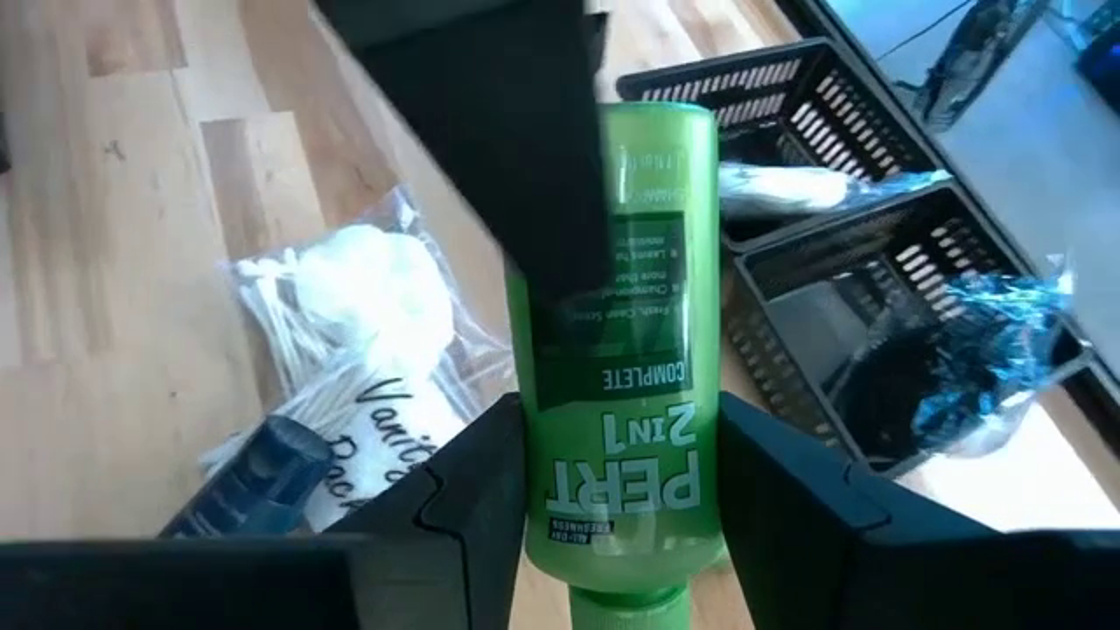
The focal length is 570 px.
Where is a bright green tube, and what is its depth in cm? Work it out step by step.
Pixel: (616, 349)
Endpoints: (516, 368), (717, 365)
Size in the image = √((717 − 516)² + (368 − 365)²) = 201 px
True size ≈ 3.2 cm
Distance = focal length × true size / size in the image = 570 × 3.2 / 201 = 9.1 cm
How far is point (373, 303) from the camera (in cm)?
23.5
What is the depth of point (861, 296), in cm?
32.3
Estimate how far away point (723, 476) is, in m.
0.092
